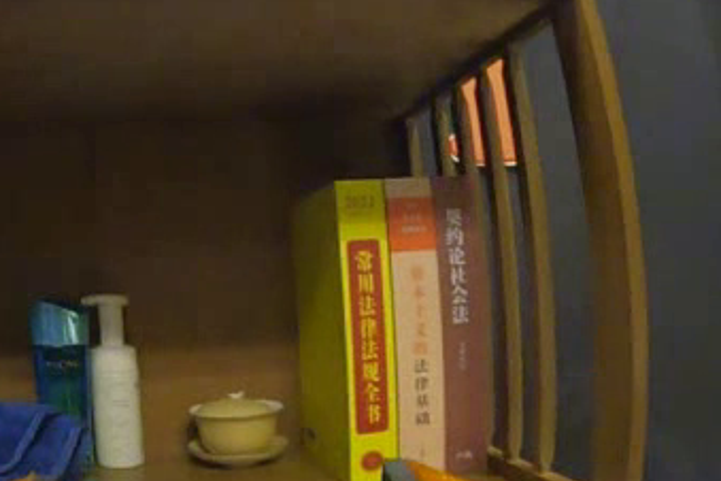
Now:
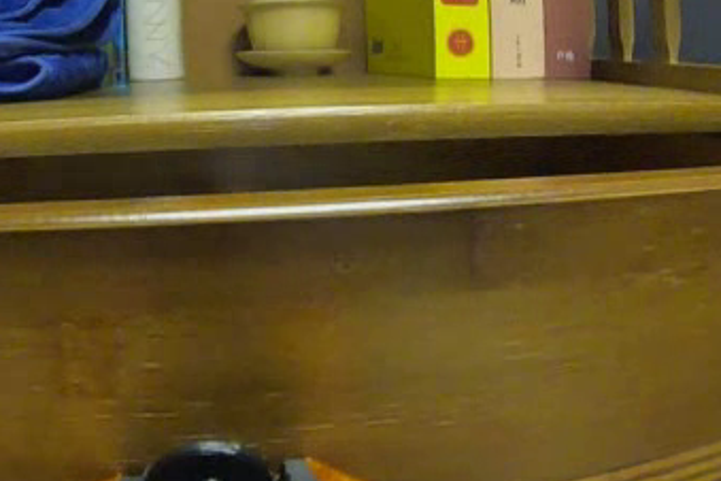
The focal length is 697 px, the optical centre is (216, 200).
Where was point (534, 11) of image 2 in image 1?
[437, 428]
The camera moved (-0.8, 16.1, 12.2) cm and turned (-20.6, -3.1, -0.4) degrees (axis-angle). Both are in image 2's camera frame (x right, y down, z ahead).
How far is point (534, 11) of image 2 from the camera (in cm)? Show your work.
Match in image 1: (437, 428)
Lens distortion: too large to triangulate
Depth ≈ 41.5 cm
